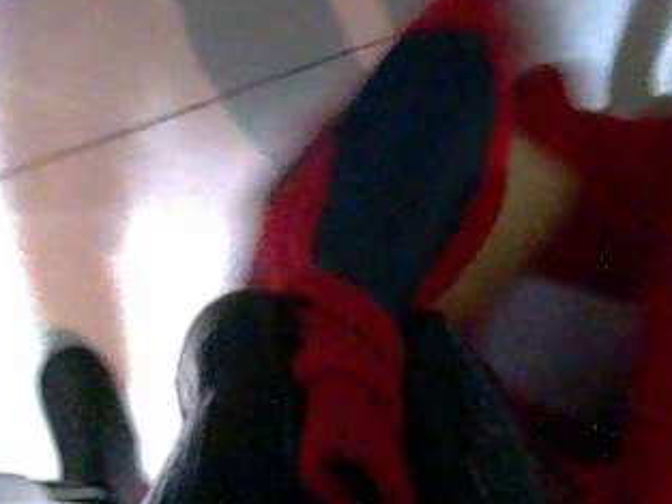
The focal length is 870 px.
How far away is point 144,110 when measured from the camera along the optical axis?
643mm

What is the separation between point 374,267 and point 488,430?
2.5 centimetres

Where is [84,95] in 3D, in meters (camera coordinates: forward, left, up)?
(0.650, 0.191, 0.119)

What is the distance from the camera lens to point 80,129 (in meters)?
0.65

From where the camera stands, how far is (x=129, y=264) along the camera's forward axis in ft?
2.15

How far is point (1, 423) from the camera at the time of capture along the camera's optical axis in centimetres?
68.7

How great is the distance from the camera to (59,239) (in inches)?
26.10

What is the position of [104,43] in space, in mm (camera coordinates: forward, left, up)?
(644, 174, 156)

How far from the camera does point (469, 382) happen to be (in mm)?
73

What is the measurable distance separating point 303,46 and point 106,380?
293mm

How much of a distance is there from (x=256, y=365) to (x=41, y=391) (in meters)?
0.64

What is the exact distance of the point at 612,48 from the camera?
23.55 inches

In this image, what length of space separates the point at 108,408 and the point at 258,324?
1.998ft

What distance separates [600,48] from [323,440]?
0.58 m

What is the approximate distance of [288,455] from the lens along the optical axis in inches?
2.52

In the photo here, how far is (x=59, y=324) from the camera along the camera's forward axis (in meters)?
0.67

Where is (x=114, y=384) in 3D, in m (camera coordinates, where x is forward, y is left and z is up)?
(0.664, 0.174, -0.105)

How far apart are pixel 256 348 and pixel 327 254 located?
0.053 ft
